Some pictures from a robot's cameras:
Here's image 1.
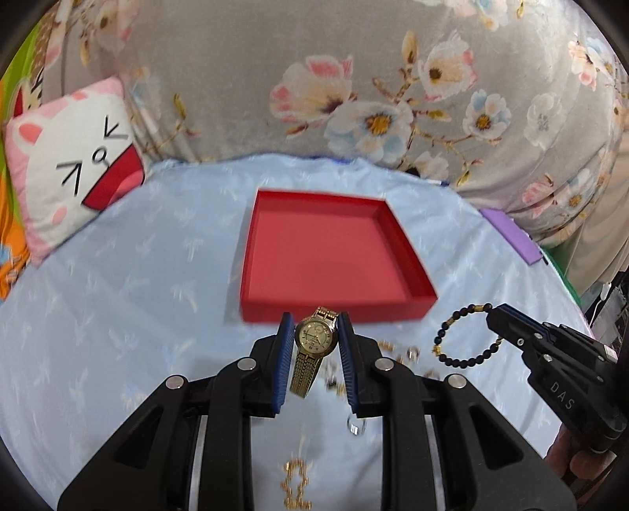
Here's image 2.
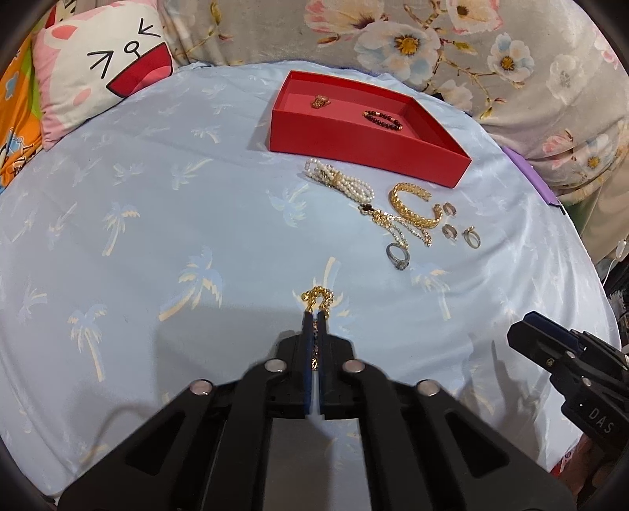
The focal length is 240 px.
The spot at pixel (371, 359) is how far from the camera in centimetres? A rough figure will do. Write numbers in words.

Thirteen centimetres.

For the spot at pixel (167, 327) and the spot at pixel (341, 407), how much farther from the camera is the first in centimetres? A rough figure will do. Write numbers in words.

Five centimetres.

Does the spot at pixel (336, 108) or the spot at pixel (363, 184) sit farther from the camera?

The spot at pixel (336, 108).

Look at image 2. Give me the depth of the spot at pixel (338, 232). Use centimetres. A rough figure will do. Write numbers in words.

Nineteen centimetres.

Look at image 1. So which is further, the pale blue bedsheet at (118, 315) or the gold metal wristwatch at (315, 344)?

The pale blue bedsheet.

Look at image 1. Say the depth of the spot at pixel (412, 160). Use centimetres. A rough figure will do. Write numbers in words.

Sixty-one centimetres.

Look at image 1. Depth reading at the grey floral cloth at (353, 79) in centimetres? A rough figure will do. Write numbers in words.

Forty-two centimetres.

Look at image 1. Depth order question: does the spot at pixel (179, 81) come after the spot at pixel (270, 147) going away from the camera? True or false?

False.

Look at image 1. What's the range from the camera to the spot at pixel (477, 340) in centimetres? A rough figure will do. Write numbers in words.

Twenty-nine centimetres.

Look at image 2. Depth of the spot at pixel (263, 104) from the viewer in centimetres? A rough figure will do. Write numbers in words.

Thirty-two centimetres.

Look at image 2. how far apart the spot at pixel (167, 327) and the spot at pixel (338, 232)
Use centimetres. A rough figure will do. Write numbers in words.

Fourteen centimetres.

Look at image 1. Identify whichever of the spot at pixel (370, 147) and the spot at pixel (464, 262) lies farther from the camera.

The spot at pixel (370, 147).

